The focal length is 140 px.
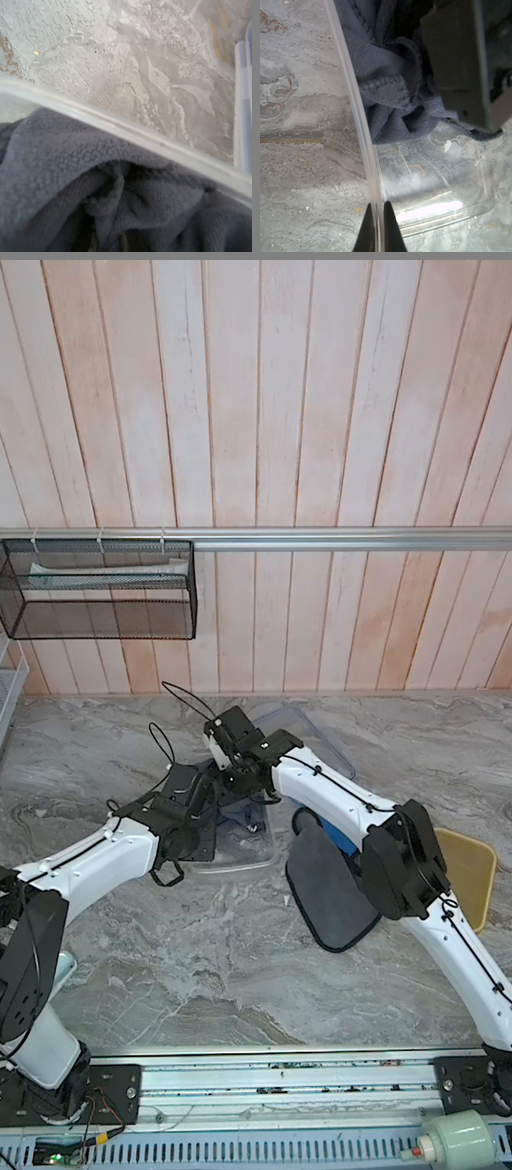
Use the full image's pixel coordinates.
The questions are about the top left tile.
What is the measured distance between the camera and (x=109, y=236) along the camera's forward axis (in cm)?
6.2

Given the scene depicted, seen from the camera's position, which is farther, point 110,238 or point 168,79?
point 168,79

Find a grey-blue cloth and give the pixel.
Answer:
[69,170]

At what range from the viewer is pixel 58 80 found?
0.388 ft

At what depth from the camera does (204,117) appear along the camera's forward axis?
0.117 metres

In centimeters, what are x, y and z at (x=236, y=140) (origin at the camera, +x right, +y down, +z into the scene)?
(8.2, 1.0, 11.6)

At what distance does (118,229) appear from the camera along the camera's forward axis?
0.065 meters

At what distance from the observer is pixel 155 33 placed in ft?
0.394

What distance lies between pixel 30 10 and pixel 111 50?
85mm

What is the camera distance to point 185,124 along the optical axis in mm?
117

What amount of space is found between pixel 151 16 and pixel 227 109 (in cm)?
9.3

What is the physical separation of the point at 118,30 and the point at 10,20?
103 millimetres

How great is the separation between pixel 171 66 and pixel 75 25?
0.295ft

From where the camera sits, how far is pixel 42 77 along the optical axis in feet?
0.387

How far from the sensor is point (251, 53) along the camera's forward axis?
0.387 feet

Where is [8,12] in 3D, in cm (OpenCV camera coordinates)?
(-11.1, -10.0, 11.9)

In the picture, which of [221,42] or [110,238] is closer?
[110,238]
